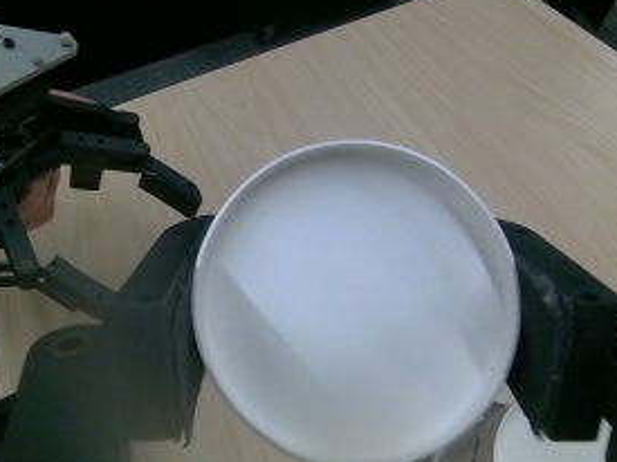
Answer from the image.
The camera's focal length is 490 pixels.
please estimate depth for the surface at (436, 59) Approximately 481 mm
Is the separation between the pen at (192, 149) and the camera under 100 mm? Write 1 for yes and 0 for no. Not visible
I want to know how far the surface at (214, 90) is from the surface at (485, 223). Approximately 444 mm
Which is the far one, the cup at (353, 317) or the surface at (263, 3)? The surface at (263, 3)
